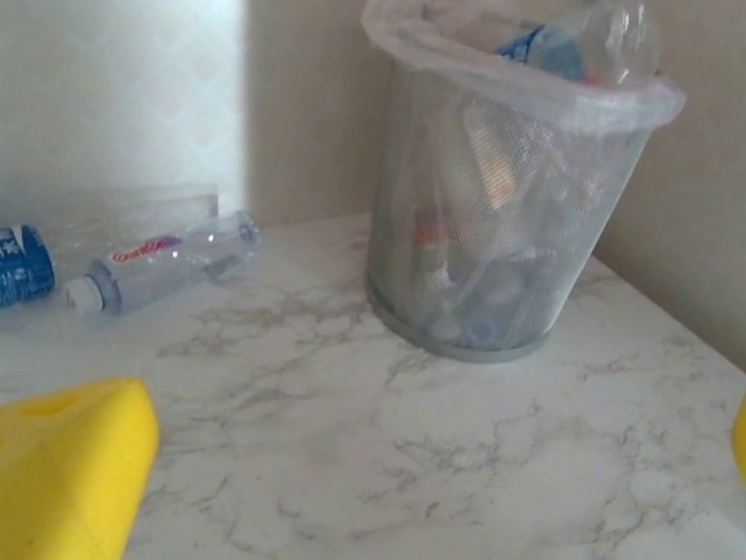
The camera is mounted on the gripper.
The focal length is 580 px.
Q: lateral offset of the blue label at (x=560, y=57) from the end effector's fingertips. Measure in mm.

Best guess: 78 mm right.

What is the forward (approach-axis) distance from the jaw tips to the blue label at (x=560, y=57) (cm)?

About 34.1 cm along the axis.

